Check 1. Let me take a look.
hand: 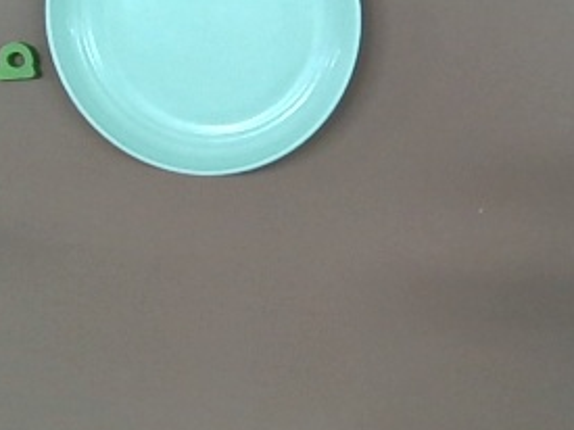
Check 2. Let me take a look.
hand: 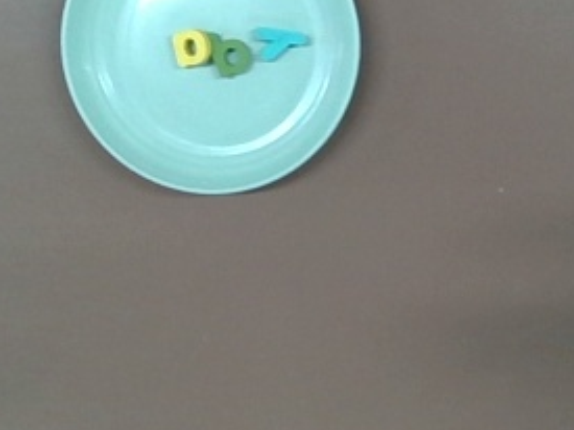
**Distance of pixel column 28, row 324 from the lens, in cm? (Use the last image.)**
61.3 cm

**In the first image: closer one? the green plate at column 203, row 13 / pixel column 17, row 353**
the green plate at column 203, row 13

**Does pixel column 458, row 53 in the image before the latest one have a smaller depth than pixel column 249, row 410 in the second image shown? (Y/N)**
Y

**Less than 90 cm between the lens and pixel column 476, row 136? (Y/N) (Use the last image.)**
Y

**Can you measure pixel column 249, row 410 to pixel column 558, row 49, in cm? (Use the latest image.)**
34.6 cm

